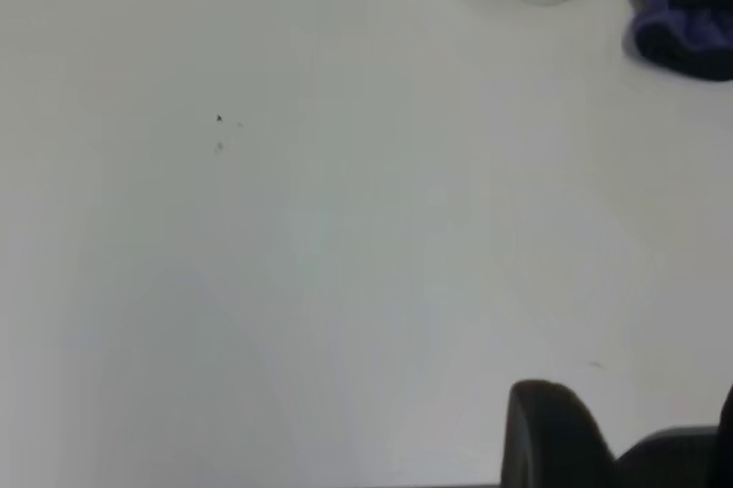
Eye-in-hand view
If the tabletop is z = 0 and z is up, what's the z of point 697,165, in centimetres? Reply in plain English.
It's 0.0 cm up.
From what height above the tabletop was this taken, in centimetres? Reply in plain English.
The camera is at 47.5 cm.
